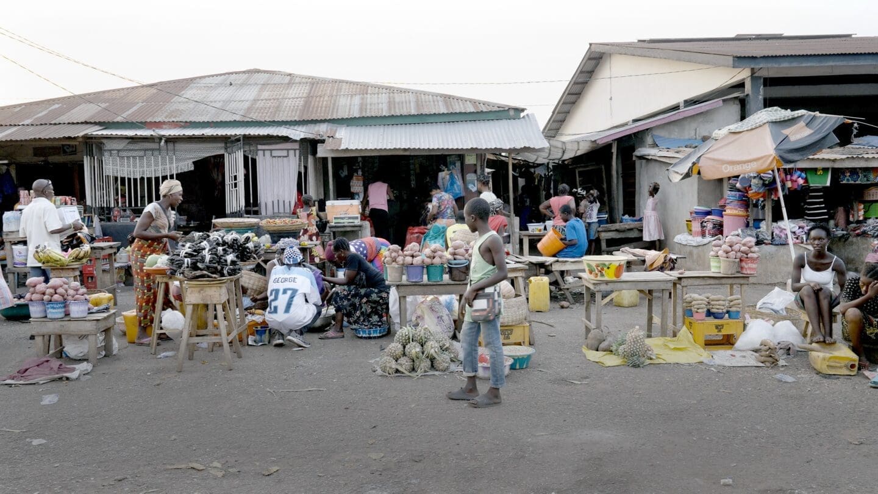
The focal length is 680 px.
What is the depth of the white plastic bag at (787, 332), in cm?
711.3
